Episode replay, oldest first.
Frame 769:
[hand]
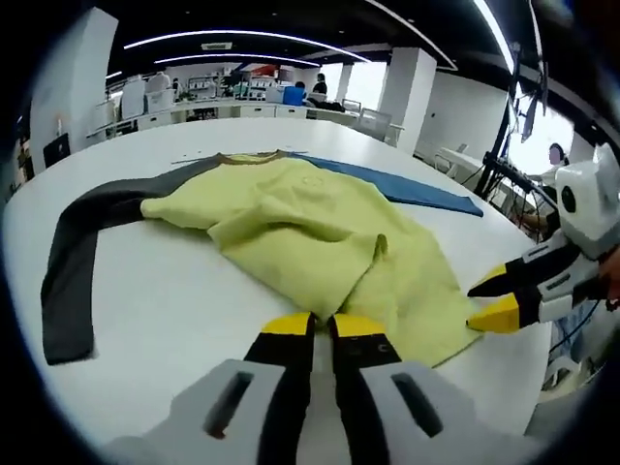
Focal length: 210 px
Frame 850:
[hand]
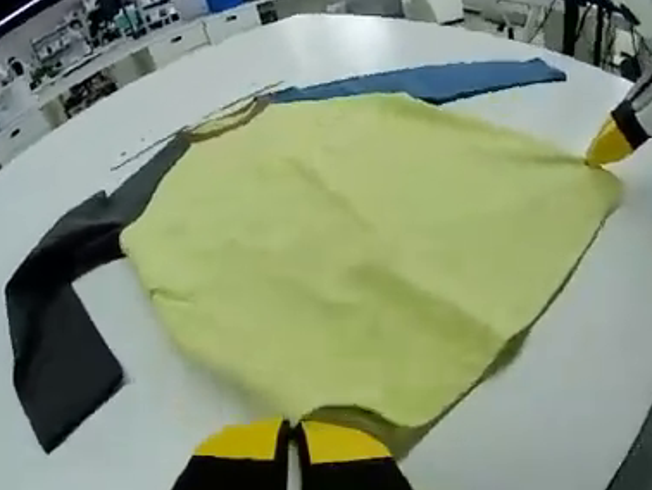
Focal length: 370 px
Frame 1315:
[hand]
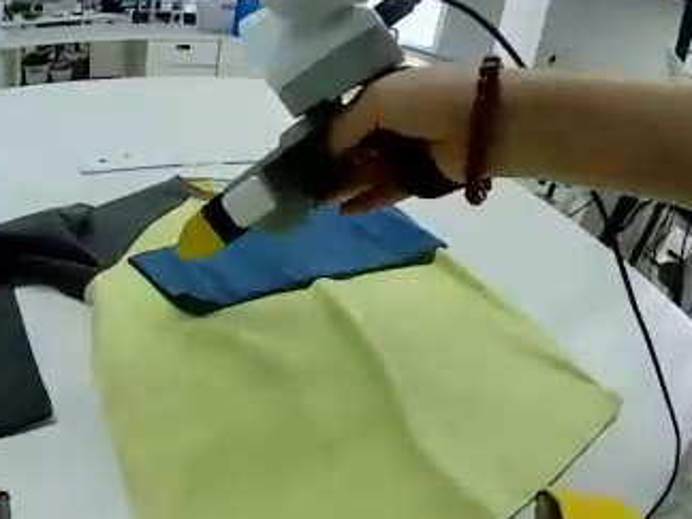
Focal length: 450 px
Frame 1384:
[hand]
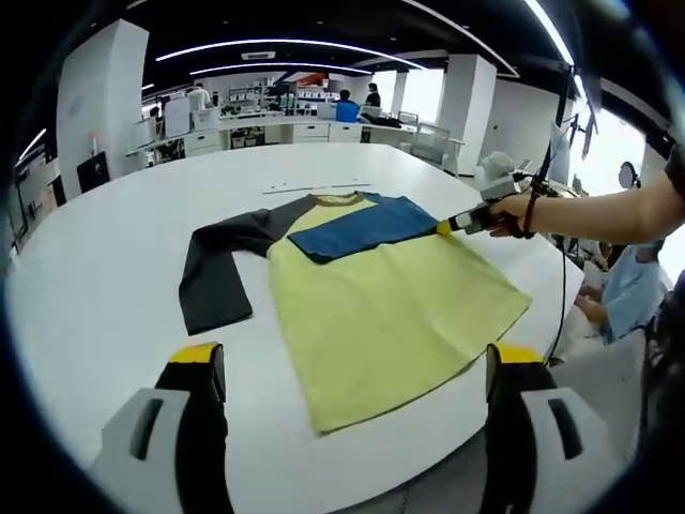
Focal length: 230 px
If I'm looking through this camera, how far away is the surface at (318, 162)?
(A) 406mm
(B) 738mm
B

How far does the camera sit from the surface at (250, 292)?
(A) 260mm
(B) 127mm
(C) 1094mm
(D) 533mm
A

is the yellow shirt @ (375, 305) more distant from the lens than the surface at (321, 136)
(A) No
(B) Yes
A

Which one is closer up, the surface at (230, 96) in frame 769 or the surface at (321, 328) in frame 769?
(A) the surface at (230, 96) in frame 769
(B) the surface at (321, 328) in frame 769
B

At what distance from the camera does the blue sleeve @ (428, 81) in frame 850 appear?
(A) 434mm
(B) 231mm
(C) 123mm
A

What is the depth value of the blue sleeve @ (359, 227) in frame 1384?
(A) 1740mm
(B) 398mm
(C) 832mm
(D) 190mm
B

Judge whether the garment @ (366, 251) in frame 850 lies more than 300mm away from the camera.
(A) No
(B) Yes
A

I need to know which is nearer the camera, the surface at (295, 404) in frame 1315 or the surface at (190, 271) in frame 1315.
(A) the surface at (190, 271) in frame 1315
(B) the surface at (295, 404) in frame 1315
B

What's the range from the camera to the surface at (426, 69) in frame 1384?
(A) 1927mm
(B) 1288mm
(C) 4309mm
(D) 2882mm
C

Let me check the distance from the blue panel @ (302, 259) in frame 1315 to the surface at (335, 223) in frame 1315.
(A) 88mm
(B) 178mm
A

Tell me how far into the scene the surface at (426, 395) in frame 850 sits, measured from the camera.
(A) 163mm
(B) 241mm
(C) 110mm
A

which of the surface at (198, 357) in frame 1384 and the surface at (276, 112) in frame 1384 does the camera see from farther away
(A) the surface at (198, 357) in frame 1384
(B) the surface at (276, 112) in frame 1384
B

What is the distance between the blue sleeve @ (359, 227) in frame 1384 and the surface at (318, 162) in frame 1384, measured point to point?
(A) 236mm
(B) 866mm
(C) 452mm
C

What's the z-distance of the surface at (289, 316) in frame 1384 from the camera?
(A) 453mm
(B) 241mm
B

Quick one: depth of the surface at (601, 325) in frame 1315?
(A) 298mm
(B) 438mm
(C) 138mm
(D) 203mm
B

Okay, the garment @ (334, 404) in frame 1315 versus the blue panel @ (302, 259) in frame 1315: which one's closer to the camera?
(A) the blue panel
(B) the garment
B

